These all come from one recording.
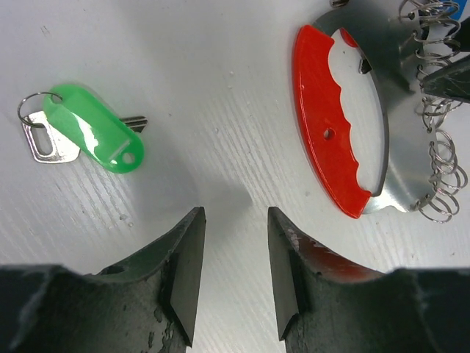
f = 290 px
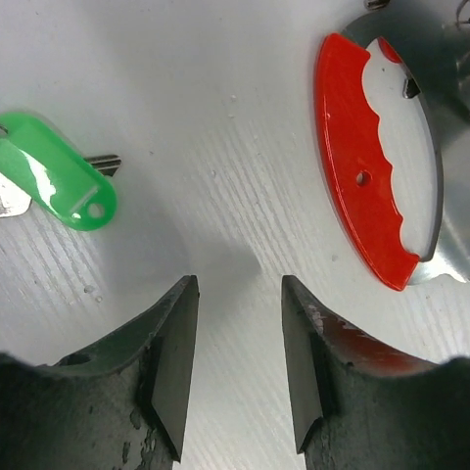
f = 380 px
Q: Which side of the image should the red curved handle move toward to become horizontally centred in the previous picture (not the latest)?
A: Left
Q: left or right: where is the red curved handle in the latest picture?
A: Right
